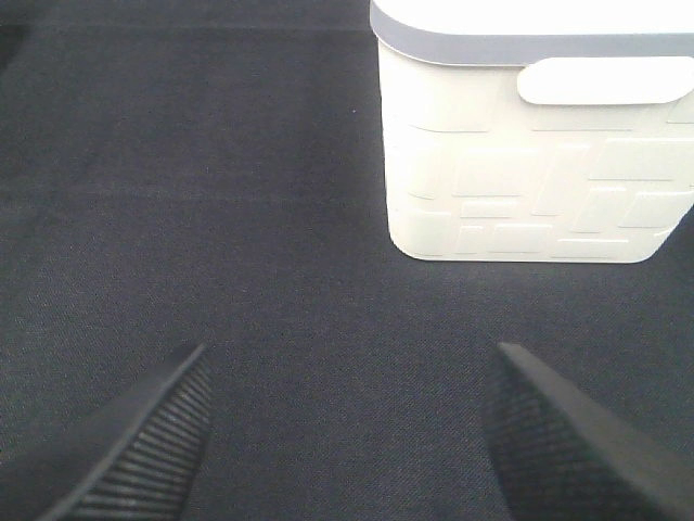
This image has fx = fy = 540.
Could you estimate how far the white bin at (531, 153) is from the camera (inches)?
13 inches.
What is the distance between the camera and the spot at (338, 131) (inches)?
Roughly 21 inches.
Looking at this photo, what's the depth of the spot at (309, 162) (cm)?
Estimated at 51 centimetres.
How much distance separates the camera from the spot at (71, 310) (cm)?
Approximately 41 centimetres.
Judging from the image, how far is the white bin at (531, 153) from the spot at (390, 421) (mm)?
roughly 192 millimetres
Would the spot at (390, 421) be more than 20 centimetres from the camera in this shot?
Yes.
